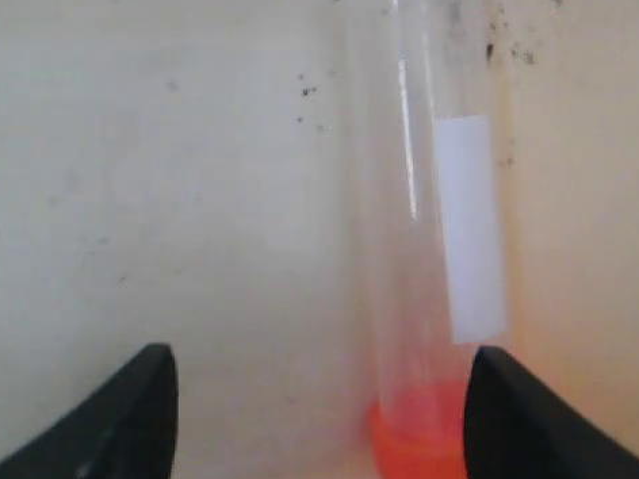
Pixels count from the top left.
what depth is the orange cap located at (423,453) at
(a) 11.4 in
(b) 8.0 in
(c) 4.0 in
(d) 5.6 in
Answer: d
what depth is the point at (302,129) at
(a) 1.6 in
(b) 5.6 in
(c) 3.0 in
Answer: b
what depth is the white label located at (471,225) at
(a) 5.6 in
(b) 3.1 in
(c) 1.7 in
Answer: a
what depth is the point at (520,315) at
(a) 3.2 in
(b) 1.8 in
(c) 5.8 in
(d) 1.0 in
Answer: c
